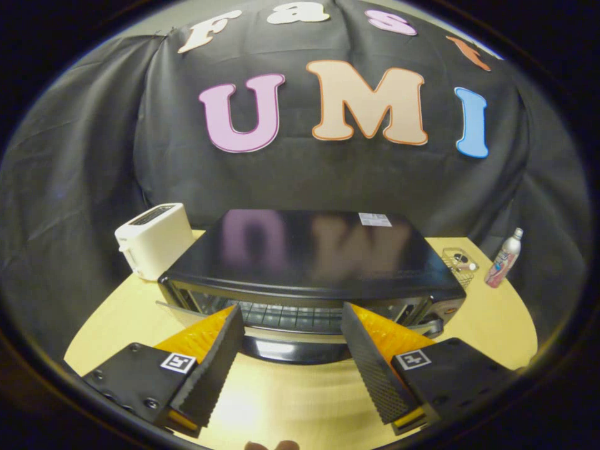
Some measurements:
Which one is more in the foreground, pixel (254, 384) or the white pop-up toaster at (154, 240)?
pixel (254, 384)
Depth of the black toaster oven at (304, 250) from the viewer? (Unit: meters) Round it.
0.26m
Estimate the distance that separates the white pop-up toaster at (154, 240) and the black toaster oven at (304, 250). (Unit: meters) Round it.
0.42m
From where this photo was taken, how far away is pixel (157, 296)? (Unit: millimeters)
387mm
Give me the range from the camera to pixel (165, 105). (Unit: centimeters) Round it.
56cm
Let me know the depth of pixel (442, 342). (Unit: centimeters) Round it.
7cm
